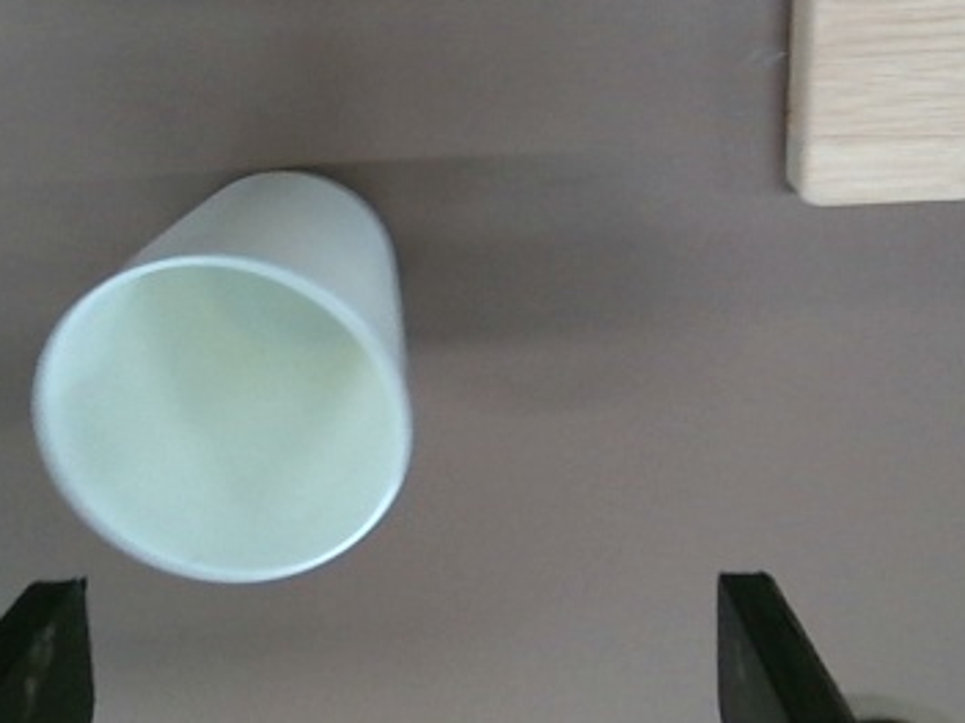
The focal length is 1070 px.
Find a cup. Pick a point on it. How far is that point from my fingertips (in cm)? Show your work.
Where the fingertips would meet: pixel (403, 592), depth ≈ 16.4 cm
Cup: pixel (268, 312), depth ≈ 28.9 cm
Ahead = object depth − fingertip depth = 28.9 − 16.4 = 12.5 cm
Right of the fingertips ≈ -4.5 cm
Down from the fingertips ≈ -3.1 cm
Distance = √(ahead² + right² + down²) = √(12.5² + (-4.5)² + (-3.1)²) = 13.6 cm
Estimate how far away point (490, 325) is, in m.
0.296
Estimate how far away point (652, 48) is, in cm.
26.8
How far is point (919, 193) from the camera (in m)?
0.268
